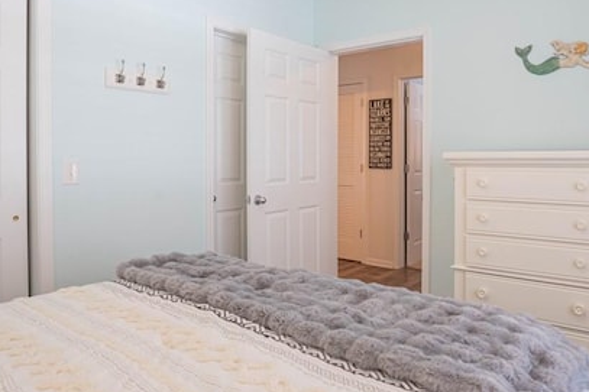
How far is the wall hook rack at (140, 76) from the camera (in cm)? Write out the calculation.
Endpoints: (104, 72), (167, 80)
True size ~ 35.2 cm
Size in pixels = sqrt((167 - 104)**2 + (80 - 72)**2) = 64 px
Focal length ~ 460 px
Depth = focal length * true size / size in pixels = 460 * 35.2 / 64 = 253.0 cm
